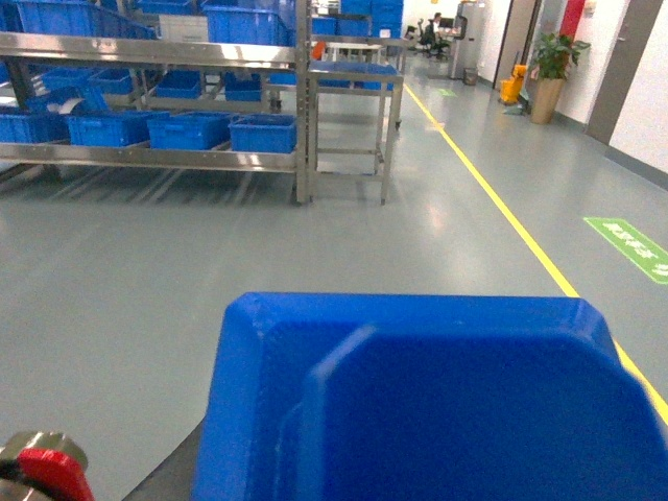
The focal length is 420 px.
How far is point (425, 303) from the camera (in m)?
0.069
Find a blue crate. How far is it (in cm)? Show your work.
Pixel: (256, 133)
Opposite edges: (231, 133), (295, 133)
Size in pixels = 295 − 231 = 64 px
Actual size ≈ 35.7 cm
Distance = focal length × actual size ÷ size in pixels = 420 × 35.7 ÷ 64 = 234.3 cm
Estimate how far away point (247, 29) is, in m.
2.039
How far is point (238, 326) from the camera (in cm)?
7.6
